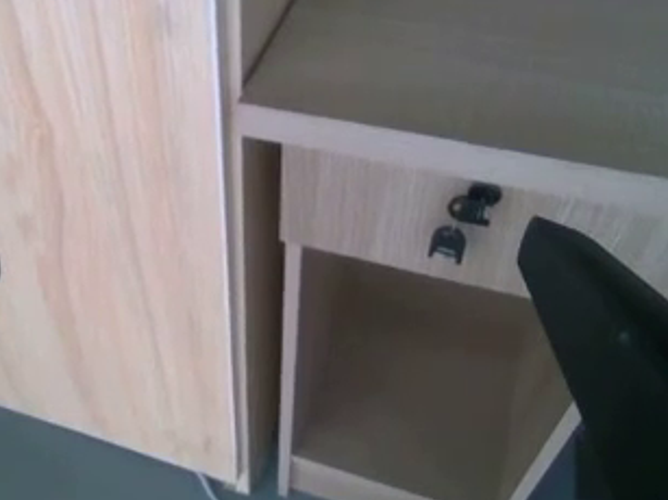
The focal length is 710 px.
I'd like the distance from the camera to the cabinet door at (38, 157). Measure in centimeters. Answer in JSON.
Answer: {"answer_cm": 56.1}
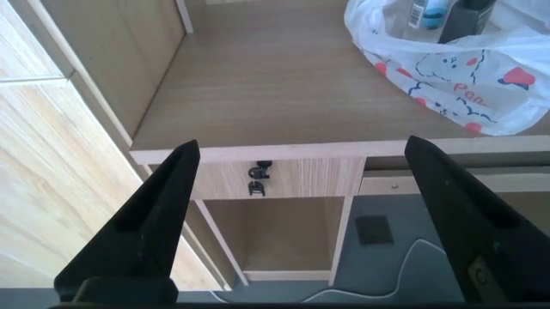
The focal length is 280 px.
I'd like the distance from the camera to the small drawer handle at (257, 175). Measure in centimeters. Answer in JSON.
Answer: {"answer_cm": 38.7}
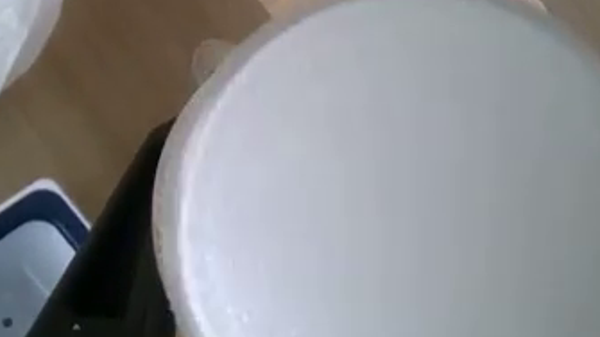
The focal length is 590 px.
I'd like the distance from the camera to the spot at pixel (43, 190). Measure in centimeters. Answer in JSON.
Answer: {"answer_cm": 31.1}
